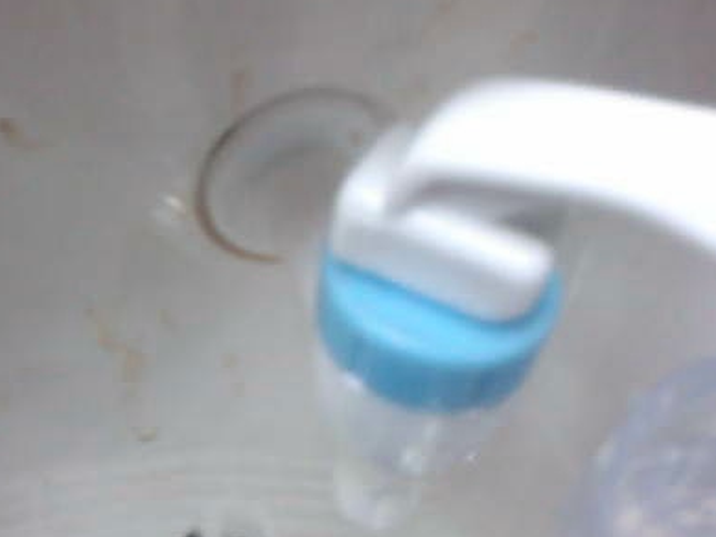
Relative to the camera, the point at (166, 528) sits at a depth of 18.8 centimetres.
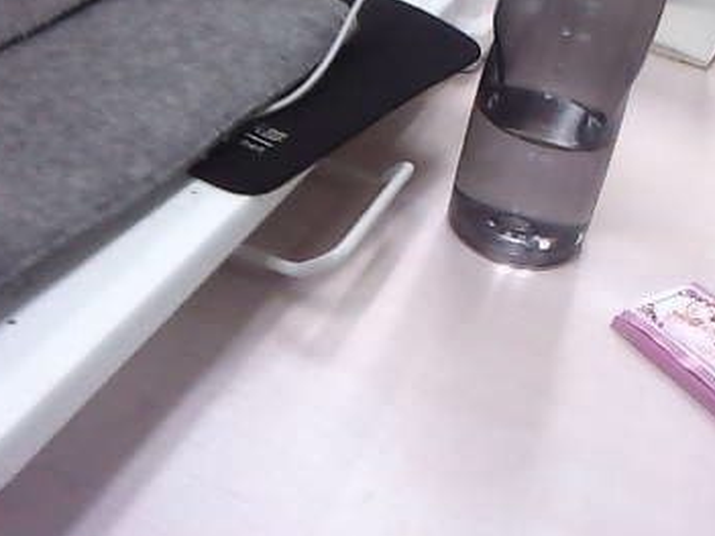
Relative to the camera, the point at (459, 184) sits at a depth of 44.3 centimetres.
